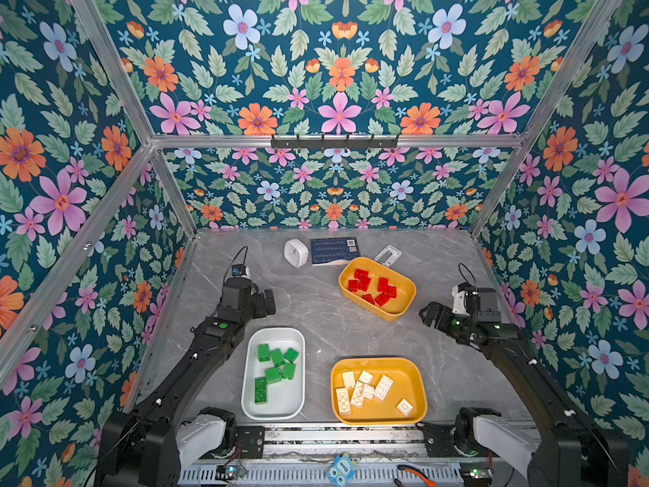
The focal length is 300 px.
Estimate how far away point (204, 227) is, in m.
1.25
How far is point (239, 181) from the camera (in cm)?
107.9
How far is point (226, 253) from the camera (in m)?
1.15
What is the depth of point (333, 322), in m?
0.96
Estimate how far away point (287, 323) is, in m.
0.97
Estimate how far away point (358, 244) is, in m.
1.17
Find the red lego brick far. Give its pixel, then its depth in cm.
(362, 276), 105.2 cm
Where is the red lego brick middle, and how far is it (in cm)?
(383, 283), 103.5 cm
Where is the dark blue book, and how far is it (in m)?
(324, 251), 1.139 m
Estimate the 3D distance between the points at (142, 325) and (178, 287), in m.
0.18
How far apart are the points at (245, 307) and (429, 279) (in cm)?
69.6
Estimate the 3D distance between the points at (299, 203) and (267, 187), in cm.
14.0
